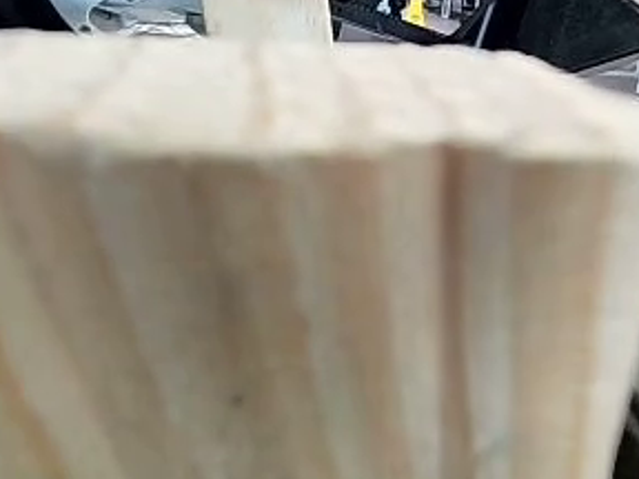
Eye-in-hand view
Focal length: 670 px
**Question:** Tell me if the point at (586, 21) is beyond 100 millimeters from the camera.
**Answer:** yes

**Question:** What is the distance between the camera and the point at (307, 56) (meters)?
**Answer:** roughly 0.058 meters

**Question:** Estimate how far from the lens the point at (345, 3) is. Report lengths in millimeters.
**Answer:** roughly 237 millimeters

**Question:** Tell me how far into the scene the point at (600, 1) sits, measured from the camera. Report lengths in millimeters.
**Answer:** roughly 224 millimeters

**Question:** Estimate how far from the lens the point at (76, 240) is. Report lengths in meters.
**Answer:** roughly 0.044 meters

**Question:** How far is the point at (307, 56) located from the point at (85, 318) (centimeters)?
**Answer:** roughly 2.8 centimeters

